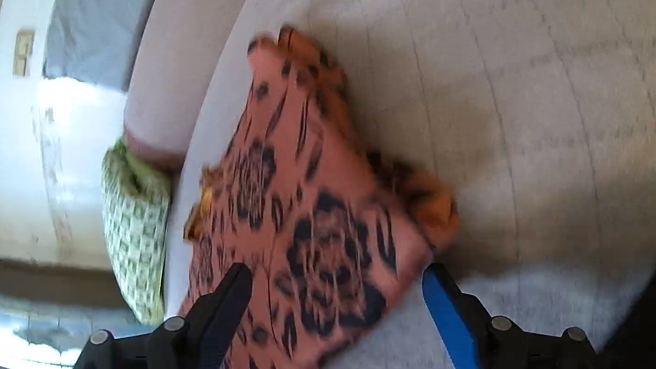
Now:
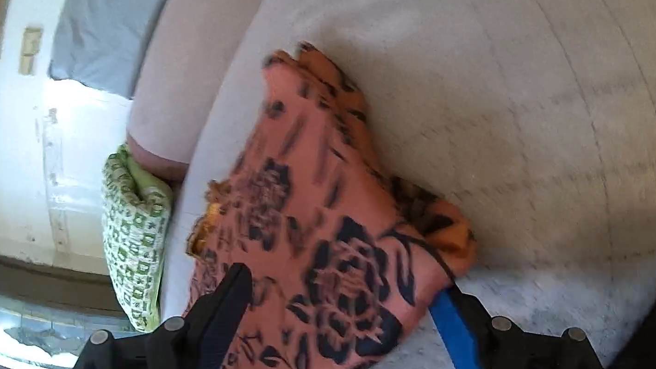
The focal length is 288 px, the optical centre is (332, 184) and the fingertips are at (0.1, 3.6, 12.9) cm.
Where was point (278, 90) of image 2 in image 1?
[261, 72]
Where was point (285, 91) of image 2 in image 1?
[268, 72]
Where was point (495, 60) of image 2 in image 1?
[471, 27]
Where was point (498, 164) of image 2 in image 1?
[476, 131]
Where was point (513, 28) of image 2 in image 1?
out of view
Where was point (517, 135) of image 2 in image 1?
[494, 100]
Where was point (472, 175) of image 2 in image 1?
[450, 144]
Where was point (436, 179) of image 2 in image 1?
[414, 150]
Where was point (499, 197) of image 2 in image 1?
[477, 165]
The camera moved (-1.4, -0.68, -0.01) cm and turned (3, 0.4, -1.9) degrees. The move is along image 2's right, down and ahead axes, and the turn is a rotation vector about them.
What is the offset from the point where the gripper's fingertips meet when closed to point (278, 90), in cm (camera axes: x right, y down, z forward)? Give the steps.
Match in image 1: (261, 72)
Lens distortion: too large to triangulate
Depth ≈ 21.7 cm
Right of the camera ≈ -4.3 cm
Down from the camera ≈ -7.5 cm
From the fingertips = (right, down, depth) − fingertips = (-4.3, -7.5, 21.7) − (0.1, 3.6, 12.9) = (-4.4, -11.1, 8.8) cm
Between the fingers? no
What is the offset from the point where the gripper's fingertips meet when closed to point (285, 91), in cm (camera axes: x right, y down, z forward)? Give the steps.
Match in image 1: (268, 72)
Lens distortion: too large to triangulate
Depth ≈ 21.0 cm
Right of the camera ≈ -3.6 cm
Down from the camera ≈ -7.1 cm
From the fingertips = (right, down, depth) − fingertips = (-3.6, -7.1, 21.0) − (0.1, 3.6, 12.9) = (-3.7, -10.7, 8.1) cm
Between the fingers? no
